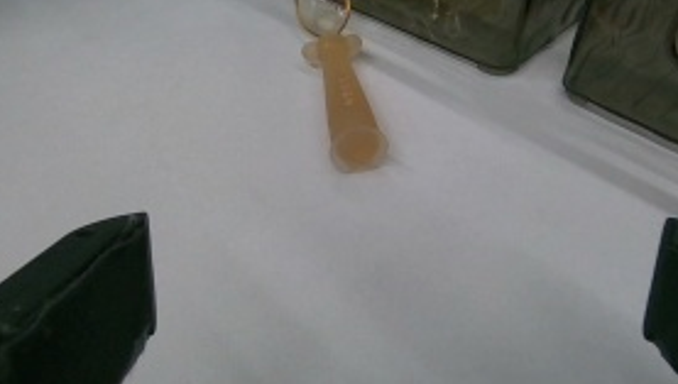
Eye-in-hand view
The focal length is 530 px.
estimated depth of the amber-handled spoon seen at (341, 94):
20.8 cm
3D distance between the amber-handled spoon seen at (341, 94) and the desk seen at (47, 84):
14.8 cm
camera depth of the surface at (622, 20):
18.1 cm
